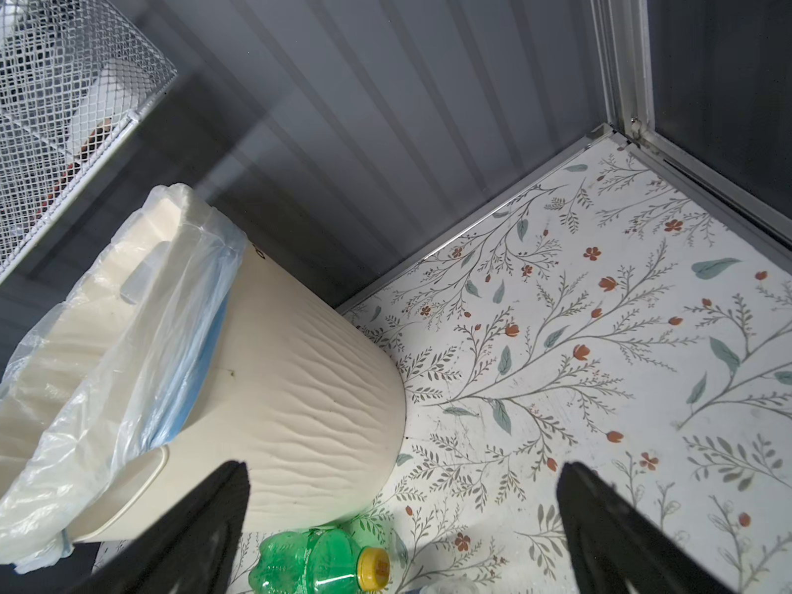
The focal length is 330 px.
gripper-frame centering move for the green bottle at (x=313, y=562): left by 8.3 centimetres; down by 27.3 centimetres
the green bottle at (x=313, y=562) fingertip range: 30.7 centimetres
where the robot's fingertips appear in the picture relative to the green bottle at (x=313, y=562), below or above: above
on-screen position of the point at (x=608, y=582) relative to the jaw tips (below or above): below
